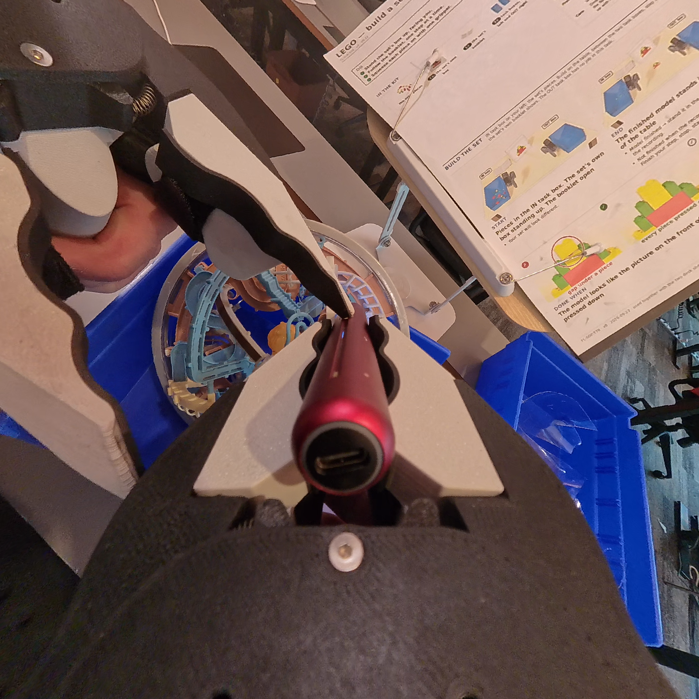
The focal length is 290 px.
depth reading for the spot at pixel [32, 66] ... 7.6 cm
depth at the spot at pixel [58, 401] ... 6.6 cm
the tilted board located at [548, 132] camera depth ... 28.5 cm
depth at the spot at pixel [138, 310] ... 22.9 cm
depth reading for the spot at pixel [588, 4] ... 28.2 cm
